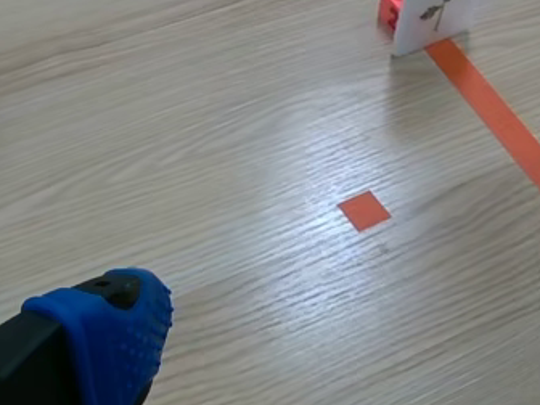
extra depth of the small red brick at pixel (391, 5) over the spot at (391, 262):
8.6cm.
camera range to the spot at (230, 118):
36.0cm.
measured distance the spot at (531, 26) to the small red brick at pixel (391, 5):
9.4cm.
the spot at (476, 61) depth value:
38.6cm.
